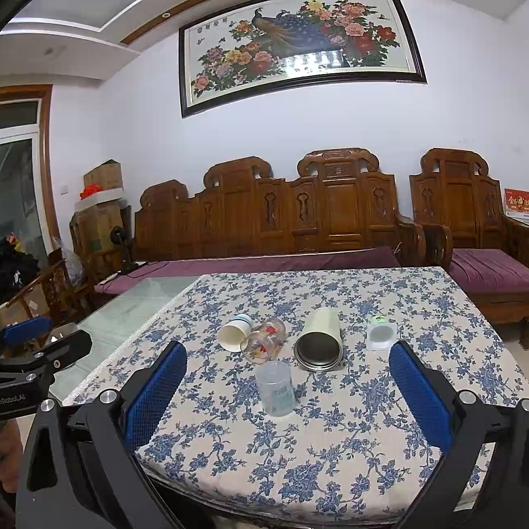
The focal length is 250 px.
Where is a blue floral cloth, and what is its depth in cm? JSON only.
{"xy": [351, 456], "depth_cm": 27.7}
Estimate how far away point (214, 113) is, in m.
1.532
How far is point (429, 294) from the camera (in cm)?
67.5
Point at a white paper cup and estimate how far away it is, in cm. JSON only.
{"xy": [236, 331], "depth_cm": 53.7}
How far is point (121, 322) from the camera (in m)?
0.733
